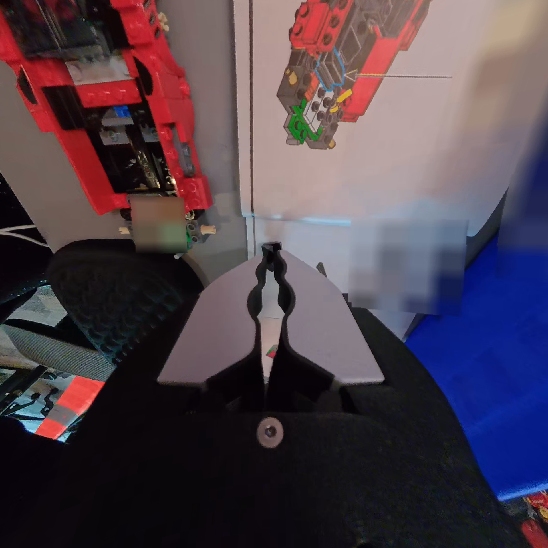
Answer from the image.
> What is the depth value of the point at (220, 350)?
A: 15.7 cm
B: 34.3 cm
C: 74.7 cm
D: 7.2 cm
D: 7.2 cm
> which is deeper the point at (1, 258) or the point at (418, 407)
A: the point at (418, 407)
B: the point at (1, 258)
B: the point at (1, 258)
> I want the one farther from the camera, the point at (46, 6) or the point at (261, 400).
A: the point at (46, 6)
B: the point at (261, 400)
B: the point at (261, 400)
> Give me the range from the camera to the point at (167, 160).
A: 34.0 cm
B: 60.9 cm
C: 10.6 cm
D: 19.0 cm
C: 10.6 cm
